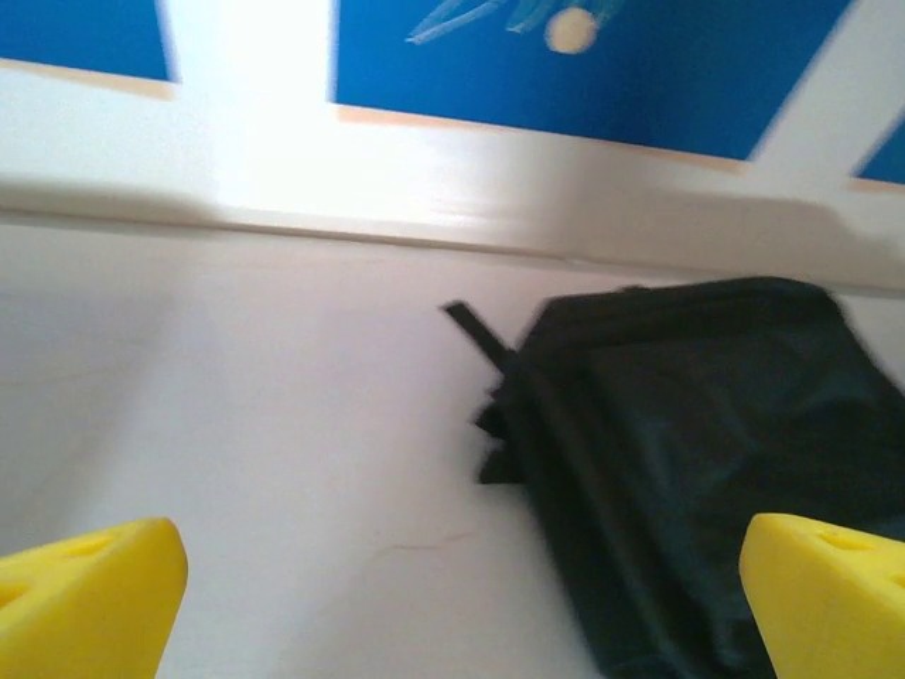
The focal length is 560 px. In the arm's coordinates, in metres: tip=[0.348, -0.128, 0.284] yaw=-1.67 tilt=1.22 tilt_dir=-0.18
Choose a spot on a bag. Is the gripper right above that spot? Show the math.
Bag: pixel (707, 483)
Spot straight below the gripper: below the image
Error right in the image ≈ 0.179 m
Error up in the image ≈ 0.119 m
Image right, in the arm's axes = (cos(yaw), sin(yaw)) = (cos(-1.67), sin(-1.67)) = (-0.099, -0.995)
Image up, in the arm's axes = (-sin(yaw), cos(yaw)) = (0.995, -0.099)
Move = error right × image right + error up × image up = 0.179 × (-0.099, -0.995) + 0.119 × (0.995, -0.099) = (0.101, -0.190) m
New position = tip + move = (0.348, -0.128) + (0.101, -0.190) = (0.449, -0.318) m
Length of the move = √(0.101² + (-0.190)²) = 0.215 m
Lined up (within 0.02 m)? 0.215 ≥ 0.02, so no
